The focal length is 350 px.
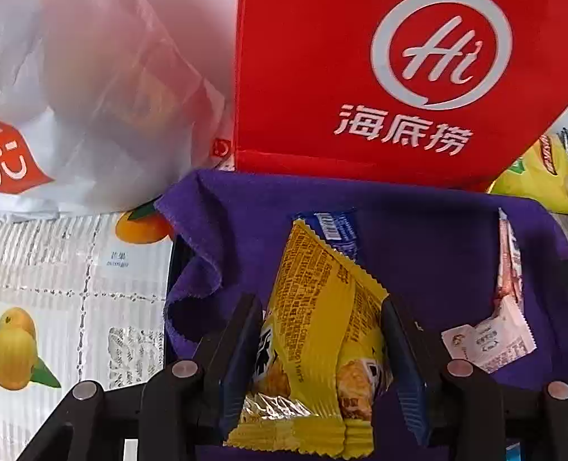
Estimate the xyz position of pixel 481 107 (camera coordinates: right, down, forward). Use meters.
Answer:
(0.127, -0.080, 0.187)

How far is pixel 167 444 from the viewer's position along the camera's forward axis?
0.179ft

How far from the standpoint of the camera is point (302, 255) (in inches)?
4.74

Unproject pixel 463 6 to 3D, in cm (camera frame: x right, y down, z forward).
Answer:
(8.8, -11.3, 13.0)

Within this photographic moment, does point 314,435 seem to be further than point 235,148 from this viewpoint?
No

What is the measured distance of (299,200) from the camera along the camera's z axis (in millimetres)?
257

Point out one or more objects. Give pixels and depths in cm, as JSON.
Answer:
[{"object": "purple cloth", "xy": [417, 252], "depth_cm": 27.0}, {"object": "fruit-print mat", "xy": [46, 303], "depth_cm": 21.5}, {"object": "yellow snack packet", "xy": [321, 331], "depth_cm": 9.3}]

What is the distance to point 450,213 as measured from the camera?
276 mm

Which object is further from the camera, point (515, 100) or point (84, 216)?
point (84, 216)

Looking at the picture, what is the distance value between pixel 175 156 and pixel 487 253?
276 millimetres

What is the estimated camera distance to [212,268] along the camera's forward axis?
0.221 m

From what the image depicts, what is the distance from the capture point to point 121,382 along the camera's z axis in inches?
7.86

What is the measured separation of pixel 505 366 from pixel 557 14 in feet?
0.856

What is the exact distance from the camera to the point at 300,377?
8.4 cm

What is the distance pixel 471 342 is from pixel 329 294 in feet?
0.609

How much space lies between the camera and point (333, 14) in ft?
0.475

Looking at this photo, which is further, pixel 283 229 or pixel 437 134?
pixel 283 229

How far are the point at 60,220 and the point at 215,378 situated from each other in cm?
24.8
